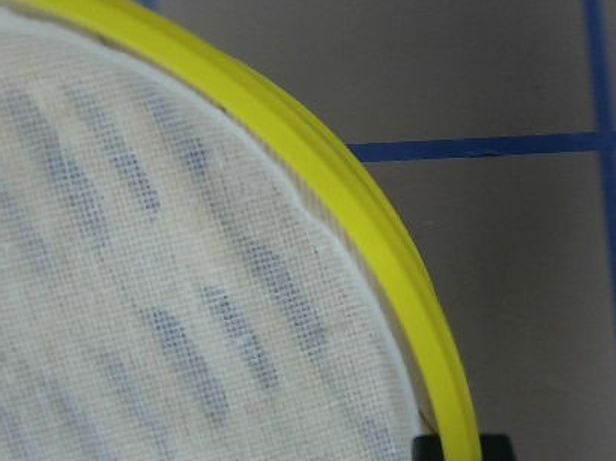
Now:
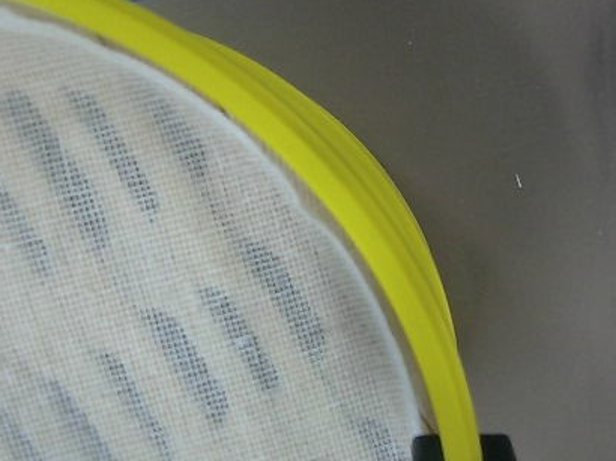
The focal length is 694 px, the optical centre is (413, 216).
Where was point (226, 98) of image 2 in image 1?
moved
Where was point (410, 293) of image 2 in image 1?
moved
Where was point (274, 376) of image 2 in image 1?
moved
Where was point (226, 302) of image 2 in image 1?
moved
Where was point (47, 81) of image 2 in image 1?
moved
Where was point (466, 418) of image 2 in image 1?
moved
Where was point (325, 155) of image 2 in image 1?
moved
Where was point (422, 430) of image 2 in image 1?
moved
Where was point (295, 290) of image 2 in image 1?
moved
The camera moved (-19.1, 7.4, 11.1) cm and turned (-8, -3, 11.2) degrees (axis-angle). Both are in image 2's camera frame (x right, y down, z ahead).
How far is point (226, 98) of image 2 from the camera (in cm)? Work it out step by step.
In image 1: it moved, so can't triangulate
Depth by eye ≈ 12.5 cm
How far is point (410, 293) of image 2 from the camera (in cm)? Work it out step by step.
In image 1: it moved, so can't triangulate
Depth by eye ≈ 13.0 cm
